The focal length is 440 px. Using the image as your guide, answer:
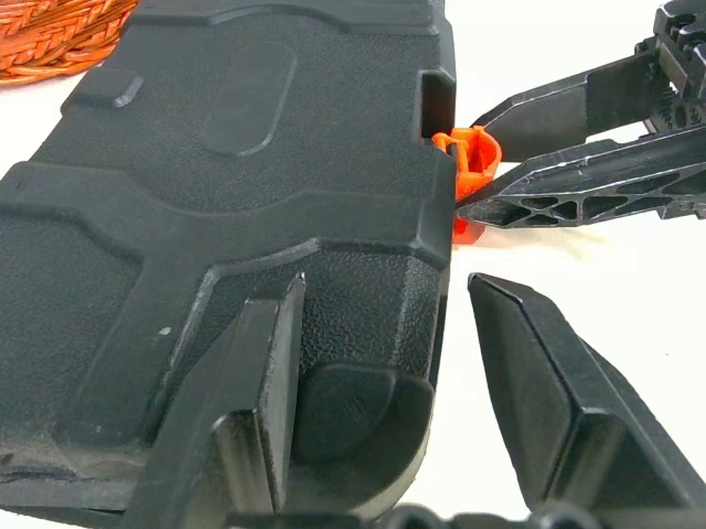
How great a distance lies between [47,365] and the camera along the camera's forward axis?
9.5 cm

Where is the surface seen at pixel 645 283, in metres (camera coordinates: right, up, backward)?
(0.110, -0.007, -0.162)

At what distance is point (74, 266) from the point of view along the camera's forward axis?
111 mm

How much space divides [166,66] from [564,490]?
6.76 inches

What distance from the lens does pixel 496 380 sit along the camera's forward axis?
0.093 m

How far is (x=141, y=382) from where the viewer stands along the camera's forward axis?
9.1 cm

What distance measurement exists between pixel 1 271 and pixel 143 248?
0.122ft

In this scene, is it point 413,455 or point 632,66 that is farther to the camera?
point 632,66

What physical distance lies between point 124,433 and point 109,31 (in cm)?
24.0

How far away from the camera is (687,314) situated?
0.513 feet

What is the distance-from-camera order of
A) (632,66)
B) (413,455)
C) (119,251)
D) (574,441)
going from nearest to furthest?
(574,441)
(413,455)
(119,251)
(632,66)

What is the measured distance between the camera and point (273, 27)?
16.5 centimetres

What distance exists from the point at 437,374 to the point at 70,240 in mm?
104

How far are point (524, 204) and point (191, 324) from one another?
0.346 ft

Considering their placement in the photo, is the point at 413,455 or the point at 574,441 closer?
the point at 574,441

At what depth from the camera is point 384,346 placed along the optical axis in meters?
0.099

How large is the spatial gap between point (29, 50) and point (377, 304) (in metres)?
0.245

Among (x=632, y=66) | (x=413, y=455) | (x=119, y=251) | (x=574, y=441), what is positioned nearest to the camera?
(x=574, y=441)

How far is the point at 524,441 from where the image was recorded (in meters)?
0.076

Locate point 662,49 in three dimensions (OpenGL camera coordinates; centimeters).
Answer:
(9.9, 6.9, -13.7)

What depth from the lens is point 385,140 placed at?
13.2 cm

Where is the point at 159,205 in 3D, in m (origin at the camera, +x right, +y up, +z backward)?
(-0.054, 0.017, -0.121)

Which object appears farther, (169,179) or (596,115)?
(596,115)
